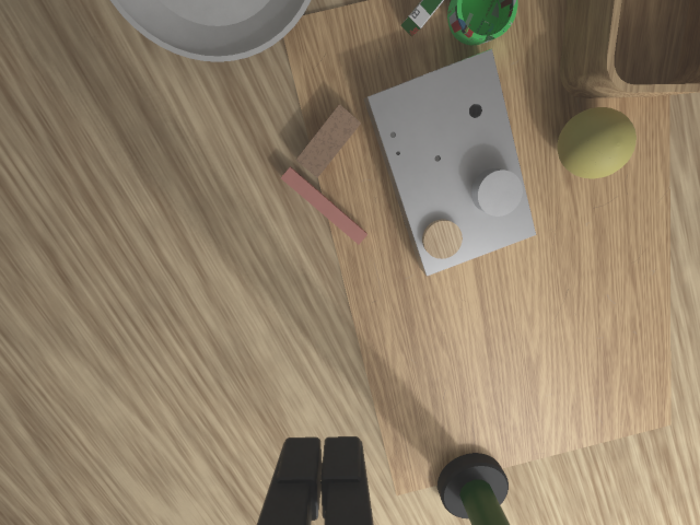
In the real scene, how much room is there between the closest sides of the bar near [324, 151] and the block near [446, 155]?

about 12 mm

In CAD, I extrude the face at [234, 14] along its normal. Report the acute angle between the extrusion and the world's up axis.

about 0°

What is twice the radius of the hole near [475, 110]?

about 13 mm

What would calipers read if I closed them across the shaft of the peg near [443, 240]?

about 40 mm

